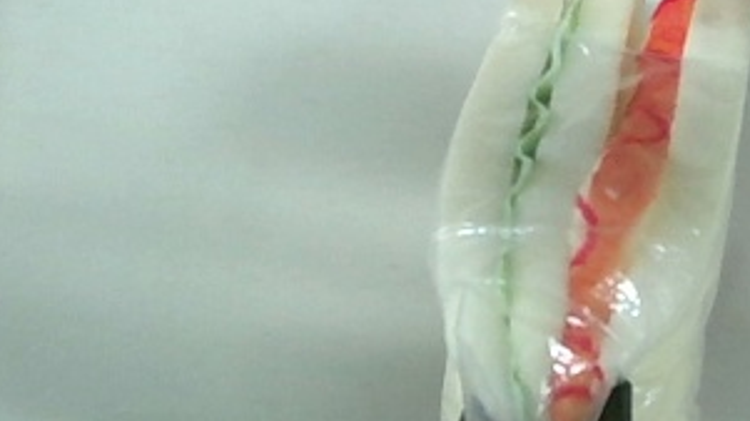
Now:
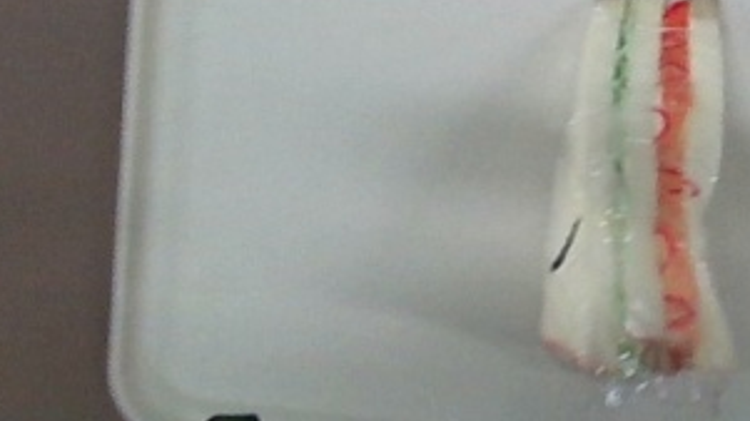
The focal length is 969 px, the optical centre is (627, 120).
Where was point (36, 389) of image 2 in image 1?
out of view
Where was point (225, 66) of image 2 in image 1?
[41, 91]
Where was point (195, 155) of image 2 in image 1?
out of view
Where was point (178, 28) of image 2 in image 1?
out of view
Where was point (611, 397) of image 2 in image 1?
out of view
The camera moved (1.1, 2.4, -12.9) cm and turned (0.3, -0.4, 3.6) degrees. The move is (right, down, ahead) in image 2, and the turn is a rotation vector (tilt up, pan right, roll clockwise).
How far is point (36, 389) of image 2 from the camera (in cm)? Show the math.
Match in image 1: out of view, so can't triangulate
Estimated depth ≈ 38.5 cm
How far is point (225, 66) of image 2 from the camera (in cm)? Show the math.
Match in image 1: (41, 91)
Lens distortion: small
Without the rotation = (41, 91) rotated by (-0.3, 0.4, -3.6) degrees = (50, 133)
Shift in x = 50 - 225 = -175 px
Pixels from centre = 50 - 627 = -577 px
Depth = (focal length · move right - pixels from centre · move ahead) / shift = (969 · 1.1 - (-577) · (-12.9)) / (-175) = (1065.9 - 7443.3) / (-175) = -6377.4 / (-175) = 36.4 cm
